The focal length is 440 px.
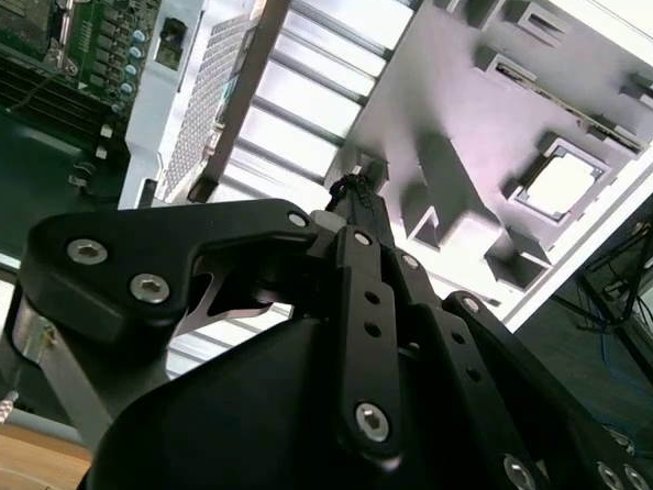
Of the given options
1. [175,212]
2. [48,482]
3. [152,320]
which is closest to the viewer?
[152,320]

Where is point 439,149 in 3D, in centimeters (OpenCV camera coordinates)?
(8.9, -7.5, 34.3)

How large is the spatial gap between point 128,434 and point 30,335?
3.7 cm

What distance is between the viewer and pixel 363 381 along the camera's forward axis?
0.236 ft

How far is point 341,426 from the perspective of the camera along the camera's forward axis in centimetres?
6.3

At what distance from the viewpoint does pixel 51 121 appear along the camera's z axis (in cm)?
35.1

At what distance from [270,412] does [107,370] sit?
0.093ft

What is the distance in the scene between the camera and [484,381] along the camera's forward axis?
8.6cm

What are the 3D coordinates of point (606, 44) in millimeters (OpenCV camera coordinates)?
(206, -148, 313)

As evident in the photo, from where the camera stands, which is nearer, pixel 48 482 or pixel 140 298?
pixel 140 298

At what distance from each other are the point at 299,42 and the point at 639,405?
2108 millimetres

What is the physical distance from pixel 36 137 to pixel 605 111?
1.515 ft

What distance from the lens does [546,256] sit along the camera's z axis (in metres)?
0.385

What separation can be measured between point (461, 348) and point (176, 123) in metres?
0.174

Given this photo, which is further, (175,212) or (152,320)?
(175,212)

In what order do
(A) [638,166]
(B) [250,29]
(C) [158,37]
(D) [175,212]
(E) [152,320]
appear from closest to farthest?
(E) [152,320] → (D) [175,212] → (C) [158,37] → (B) [250,29] → (A) [638,166]

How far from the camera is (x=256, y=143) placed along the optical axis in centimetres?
37.5

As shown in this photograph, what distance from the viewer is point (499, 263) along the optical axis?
1.354ft

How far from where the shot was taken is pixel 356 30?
0.323m

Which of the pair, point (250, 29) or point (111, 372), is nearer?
point (111, 372)

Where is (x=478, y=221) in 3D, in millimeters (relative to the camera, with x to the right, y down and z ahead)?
(84, -13, 241)

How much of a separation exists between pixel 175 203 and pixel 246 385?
0.274 meters

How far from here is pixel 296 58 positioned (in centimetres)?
33.6
